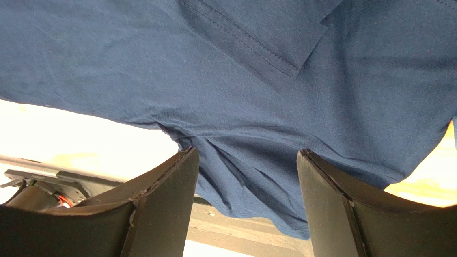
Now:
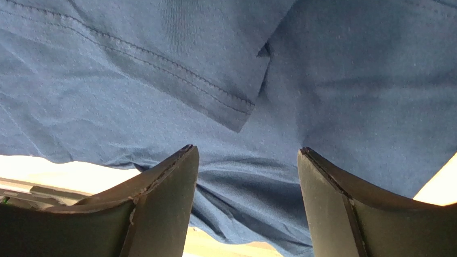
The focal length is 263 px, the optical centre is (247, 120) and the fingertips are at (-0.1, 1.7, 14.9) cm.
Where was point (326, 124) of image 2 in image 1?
[349, 97]
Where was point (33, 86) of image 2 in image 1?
[83, 33]
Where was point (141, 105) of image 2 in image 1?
[188, 63]
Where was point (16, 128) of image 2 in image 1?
[43, 75]
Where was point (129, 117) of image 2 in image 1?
[171, 74]
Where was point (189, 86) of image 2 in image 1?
[244, 47]
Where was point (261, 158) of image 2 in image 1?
[286, 127]
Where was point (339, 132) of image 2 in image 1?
[357, 105]
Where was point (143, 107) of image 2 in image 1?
[189, 65]
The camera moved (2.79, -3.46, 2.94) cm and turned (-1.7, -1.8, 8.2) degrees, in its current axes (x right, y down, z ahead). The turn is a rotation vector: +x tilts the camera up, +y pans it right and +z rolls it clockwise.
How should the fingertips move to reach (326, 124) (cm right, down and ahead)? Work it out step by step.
Same point in image 1: (349, 97)
Lens distortion: small
Corrected for the turn = (349, 97) rotated by (1.7, 1.8, -8.2) degrees = (354, 74)
Disparity in y = 74 − 124 = -50 px
Pixels from centre = 74 − 120 = -46 px
Depth = (focal length × move down − pixels from centre × move ahead) / disparity = (263 × (-3.46) − (-46) × 2.94) / (-50) = (-909.98 − (-135.24)) / (-50) = -774.74 / (-50) = 15.5 cm
Right of the camera = (x − centre x) × depth / focal length = (326 − 247) × 15.5 / 263 = 4.7 cm
Down from the camera = (y − centre y) × depth / focal length = (124 − 120) × 15.5 / 263 = 0.2 cm
From the fingertips = (right, down, depth) − fingertips = (4.7, 0.2, 15.5) − (-0.1, 1.7, 14.9) = (4.8, -1.5, 0.6) cm
Between the fingers? maybe
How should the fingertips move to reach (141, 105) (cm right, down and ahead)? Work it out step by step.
Same point in image 1: (188, 63)
Lens distortion: small
Corrected for the turn = (188, 63) rotated by (1.7, 1.8, -8.2) degrees = (188, 64)
Disparity in x = 188 − 141 = 47 px
Pixels from centre = 188 − 247 = -59 px
Depth = (focal length × move right − pixels from centre × move ahead) / disparity = (263 × 2.79 − (-59) × 2.94) / 47 = (733.77 − (-173.46)) / 47 = 907.23 / 47 = 19.3 cm
Right of the camera = (x − centre x) × depth / focal length = (141 − 247) × 19.3 / 263 = -7.8 cm
Down from the camera = (y − centre y) × depth / focal length = (105 − 120) × 19.3 / 263 = -1.1 cm
From the fingertips = (right, down, depth) − fingertips = (-7.8, -1.1, 19.3) − (-0.1, 1.7, 14.9) = (-7.7, -2.8, 4.4) cm
Between the fingers? no
